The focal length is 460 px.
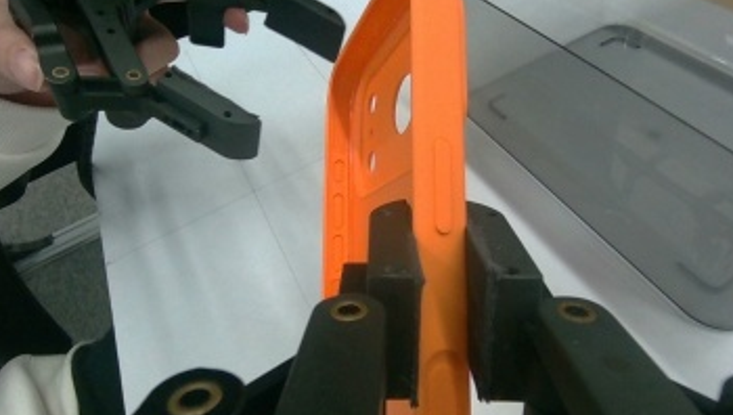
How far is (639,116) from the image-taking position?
179 mm

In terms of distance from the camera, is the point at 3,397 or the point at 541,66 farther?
the point at 3,397

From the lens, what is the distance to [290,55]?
1.381ft

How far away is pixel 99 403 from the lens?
0.364 metres

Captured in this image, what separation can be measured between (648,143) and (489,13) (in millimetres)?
108

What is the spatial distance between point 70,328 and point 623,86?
4.559 ft

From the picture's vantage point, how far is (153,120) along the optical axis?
0.397 metres

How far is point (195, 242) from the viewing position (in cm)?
30.6

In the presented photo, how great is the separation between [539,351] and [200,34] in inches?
9.38

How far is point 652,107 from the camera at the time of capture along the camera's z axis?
0.560 feet

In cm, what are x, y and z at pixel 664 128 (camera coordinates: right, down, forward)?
(11.5, -3.0, 17.0)

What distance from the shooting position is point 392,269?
77mm

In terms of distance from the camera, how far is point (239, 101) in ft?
1.285

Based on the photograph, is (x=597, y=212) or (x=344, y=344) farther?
(x=597, y=212)

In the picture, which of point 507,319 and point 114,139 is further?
point 114,139

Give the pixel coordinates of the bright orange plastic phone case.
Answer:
[398,156]

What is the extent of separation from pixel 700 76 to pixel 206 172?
0.360 m

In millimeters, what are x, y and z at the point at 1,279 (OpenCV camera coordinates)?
(-354, 71, 455)
